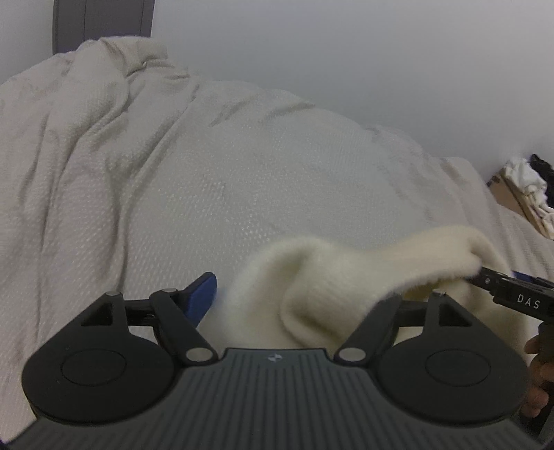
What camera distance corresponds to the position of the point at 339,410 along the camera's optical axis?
43 mm

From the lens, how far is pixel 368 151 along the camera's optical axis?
0.401 metres

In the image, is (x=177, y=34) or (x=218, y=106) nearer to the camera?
(x=218, y=106)

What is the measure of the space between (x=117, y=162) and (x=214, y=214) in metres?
0.135

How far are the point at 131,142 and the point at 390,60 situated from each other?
0.887 m

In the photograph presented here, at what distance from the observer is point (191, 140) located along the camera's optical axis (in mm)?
327

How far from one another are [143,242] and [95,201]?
72 mm

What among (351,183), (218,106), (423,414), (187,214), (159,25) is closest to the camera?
(423,414)

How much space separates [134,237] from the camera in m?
0.217

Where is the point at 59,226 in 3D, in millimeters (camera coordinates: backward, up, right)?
(-188, -3, -213)

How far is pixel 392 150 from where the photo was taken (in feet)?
1.381

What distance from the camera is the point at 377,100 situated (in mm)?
867

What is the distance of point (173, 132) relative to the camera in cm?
32.1

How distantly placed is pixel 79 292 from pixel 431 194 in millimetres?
470

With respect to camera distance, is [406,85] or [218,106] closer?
[218,106]

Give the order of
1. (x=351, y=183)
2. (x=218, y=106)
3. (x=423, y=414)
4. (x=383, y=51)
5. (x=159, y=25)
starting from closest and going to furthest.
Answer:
(x=423, y=414) < (x=351, y=183) < (x=218, y=106) < (x=383, y=51) < (x=159, y=25)

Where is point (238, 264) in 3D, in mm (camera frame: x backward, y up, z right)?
(-226, -36, -36)

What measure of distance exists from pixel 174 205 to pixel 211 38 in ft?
3.222

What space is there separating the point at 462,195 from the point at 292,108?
1.176 ft

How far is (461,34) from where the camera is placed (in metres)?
0.567

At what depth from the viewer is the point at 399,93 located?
82.0 cm

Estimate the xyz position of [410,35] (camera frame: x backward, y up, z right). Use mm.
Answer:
(-653, 653, 455)

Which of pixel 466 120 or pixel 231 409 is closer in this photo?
pixel 231 409
